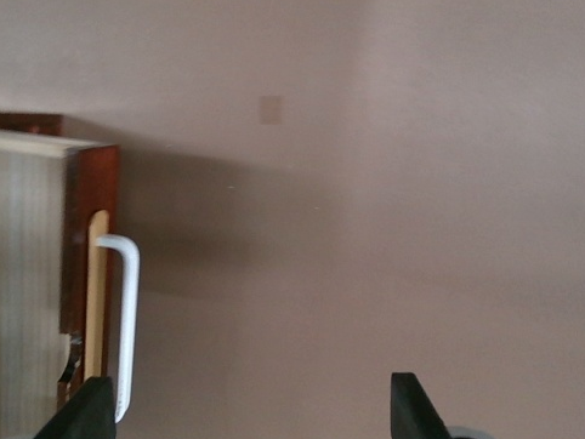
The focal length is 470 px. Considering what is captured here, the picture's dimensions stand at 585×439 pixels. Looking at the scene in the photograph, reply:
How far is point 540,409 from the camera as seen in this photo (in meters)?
0.56

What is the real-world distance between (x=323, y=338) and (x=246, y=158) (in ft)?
0.74

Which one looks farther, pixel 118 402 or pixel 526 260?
pixel 526 260

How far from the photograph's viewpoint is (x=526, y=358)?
0.55 meters

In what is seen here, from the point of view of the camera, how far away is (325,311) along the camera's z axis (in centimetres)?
54.4

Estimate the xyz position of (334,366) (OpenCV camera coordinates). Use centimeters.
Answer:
(4.9, 17.4, 56.0)

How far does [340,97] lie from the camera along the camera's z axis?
0.49 meters

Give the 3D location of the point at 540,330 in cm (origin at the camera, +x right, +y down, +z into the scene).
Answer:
(28.1, 12.6, 53.8)

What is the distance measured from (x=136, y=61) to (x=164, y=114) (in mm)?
62

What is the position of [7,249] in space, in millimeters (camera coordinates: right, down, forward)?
(-242, 25, 395)

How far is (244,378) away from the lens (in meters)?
0.57

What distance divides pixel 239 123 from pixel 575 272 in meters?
0.40

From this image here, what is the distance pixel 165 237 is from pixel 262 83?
0.20 metres

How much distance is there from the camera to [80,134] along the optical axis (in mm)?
510

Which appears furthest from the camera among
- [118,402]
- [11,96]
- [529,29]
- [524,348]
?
[524,348]

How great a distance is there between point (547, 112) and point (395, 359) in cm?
31.7

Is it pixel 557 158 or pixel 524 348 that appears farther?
pixel 524 348

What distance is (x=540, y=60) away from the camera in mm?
472

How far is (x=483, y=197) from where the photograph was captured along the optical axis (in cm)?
50.6

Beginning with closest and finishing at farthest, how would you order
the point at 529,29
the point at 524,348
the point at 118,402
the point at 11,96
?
the point at 118,402 < the point at 529,29 < the point at 11,96 < the point at 524,348

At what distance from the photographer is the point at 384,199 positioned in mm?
511

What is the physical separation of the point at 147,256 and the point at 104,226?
0.16 metres

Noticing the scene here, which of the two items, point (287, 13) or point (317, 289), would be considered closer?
point (287, 13)
